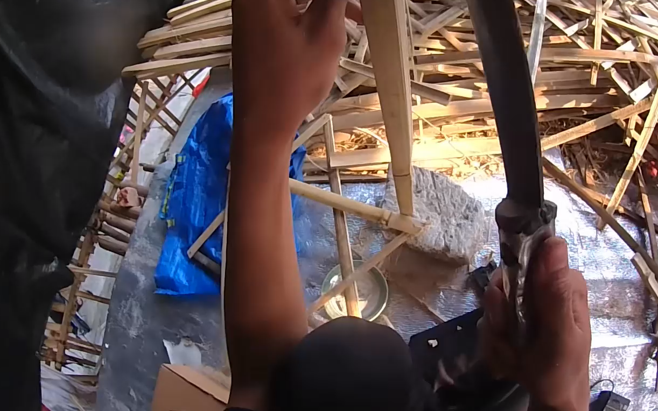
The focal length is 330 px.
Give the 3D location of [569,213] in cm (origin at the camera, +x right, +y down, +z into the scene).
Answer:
(52.6, 2.4, 59.0)

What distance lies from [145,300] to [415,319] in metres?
0.694

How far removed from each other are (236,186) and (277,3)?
11.3cm

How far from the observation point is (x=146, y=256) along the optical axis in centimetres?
85.8

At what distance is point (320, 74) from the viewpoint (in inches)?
6.74

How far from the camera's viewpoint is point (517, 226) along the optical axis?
14.2 centimetres

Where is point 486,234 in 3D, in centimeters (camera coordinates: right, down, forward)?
(31.9, 6.1, 62.1)

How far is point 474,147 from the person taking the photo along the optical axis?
2.401ft

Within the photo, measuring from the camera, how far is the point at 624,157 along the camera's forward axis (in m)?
0.610

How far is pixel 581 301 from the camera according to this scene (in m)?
0.152

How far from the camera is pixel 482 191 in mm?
676

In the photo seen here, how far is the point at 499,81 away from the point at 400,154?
23.4 centimetres

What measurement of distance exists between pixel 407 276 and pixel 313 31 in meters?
0.554

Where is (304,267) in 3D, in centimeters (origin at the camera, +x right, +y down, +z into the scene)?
(-5.3, 13.5, 70.8)

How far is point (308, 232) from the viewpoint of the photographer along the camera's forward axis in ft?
2.449

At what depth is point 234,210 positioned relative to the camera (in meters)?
0.213
